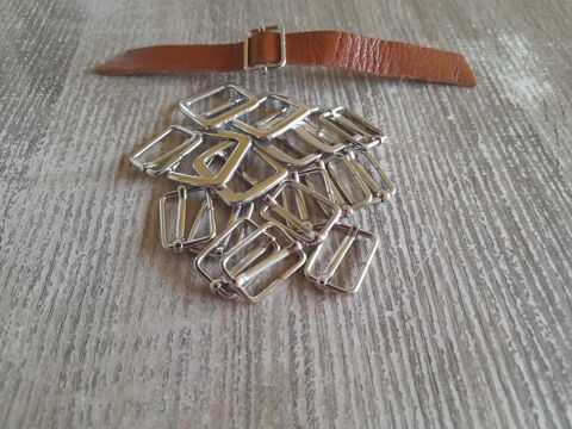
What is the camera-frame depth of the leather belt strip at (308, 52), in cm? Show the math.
Edge pixels: (97, 66), (474, 78)
Physical size across the line of sight ~ 22.6 cm
Size in the image = sqrt((474 - 97)**2 + (78 - 66)**2) = 377 px
Focal length ~ 410 px
Distance = focal length * physical size / size in the image = 410 * 22.6 / 377 = 24.6 cm
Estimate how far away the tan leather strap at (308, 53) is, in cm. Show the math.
Edge pixels: (97, 65), (474, 80)
Physical size across the line of sight ~ 22.6 cm
Size in the image = sqrt((474 - 97)**2 + (80 - 65)**2) = 377 px
Distance = focal length * physical size / size in the image = 410 * 22.6 / 377 = 24.6 cm
